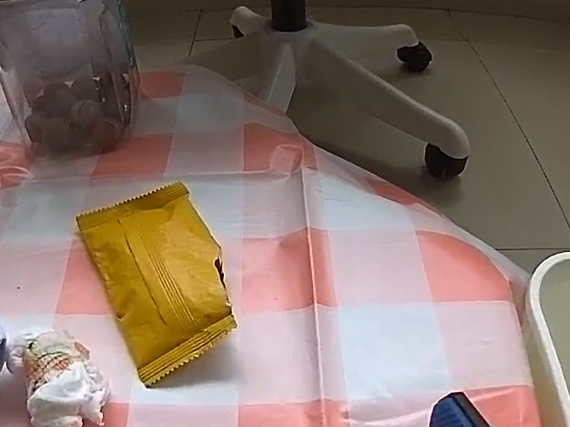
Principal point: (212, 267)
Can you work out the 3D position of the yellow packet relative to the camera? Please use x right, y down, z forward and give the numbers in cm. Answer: -3.5, -0.1, 30.6
